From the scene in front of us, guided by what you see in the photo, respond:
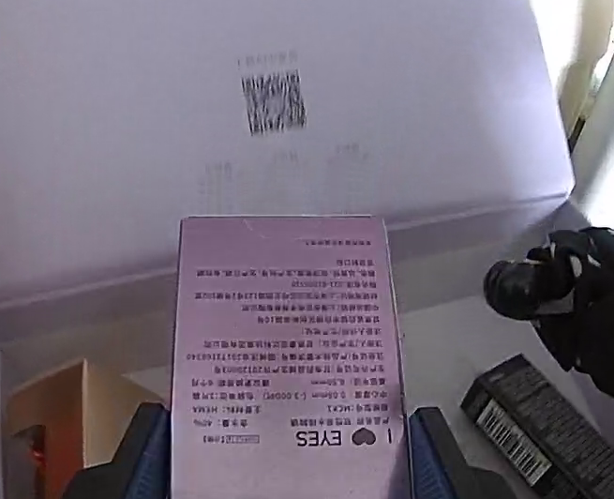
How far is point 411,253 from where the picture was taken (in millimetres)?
201

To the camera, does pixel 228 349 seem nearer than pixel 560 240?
No

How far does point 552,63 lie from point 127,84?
185 millimetres

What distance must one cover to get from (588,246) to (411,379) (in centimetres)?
13.3

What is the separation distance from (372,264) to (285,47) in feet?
0.282

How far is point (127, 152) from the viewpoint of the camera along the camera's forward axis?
16.7cm

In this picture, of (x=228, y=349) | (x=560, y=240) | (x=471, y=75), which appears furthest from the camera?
(x=471, y=75)

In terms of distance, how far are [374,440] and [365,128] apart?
0.107m

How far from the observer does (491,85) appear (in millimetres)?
195

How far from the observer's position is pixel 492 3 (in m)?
0.197

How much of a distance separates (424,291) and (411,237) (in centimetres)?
3.5

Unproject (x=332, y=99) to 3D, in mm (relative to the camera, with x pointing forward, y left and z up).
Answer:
(182, -8, 48)

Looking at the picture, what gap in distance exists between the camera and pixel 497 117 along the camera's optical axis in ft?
0.643

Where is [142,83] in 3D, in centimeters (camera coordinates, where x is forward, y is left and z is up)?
(16.8, 5.0, 5.2)

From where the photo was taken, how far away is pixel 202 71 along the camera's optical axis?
0.567 ft

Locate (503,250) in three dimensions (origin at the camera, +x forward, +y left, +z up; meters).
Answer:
(0.218, -0.078, 0.000)

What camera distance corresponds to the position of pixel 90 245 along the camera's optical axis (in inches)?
6.49

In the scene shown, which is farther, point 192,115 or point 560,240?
point 192,115

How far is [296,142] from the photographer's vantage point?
17.9 cm

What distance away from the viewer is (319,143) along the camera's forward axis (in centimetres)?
18.1

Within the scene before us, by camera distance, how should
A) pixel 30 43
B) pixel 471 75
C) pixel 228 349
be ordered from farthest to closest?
1. pixel 471 75
2. pixel 30 43
3. pixel 228 349

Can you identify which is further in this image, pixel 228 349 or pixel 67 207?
pixel 67 207

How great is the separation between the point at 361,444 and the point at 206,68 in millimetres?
122
